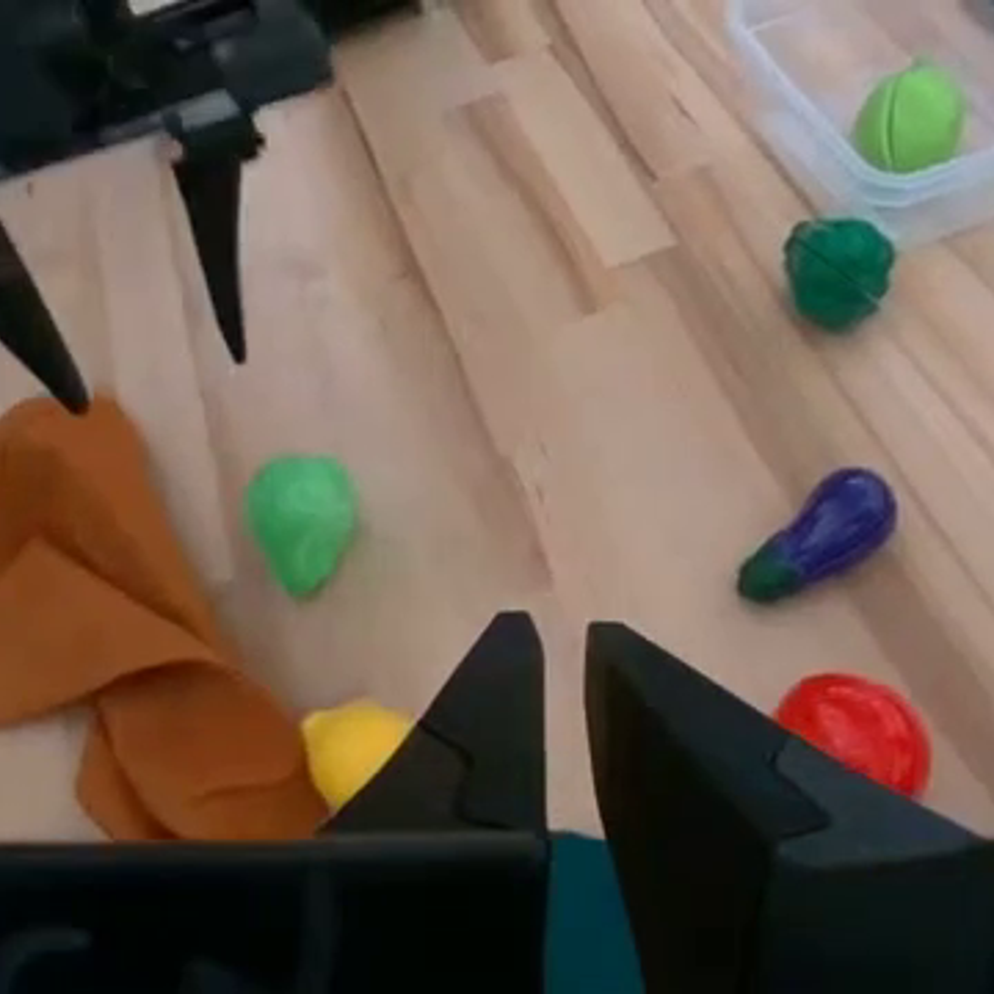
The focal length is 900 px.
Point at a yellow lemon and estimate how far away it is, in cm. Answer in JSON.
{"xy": [354, 733], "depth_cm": 34.2}
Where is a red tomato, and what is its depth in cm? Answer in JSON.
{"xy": [846, 713], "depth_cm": 31.7}
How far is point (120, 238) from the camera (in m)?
0.574
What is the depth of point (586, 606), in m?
0.394
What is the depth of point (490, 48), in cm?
61.0
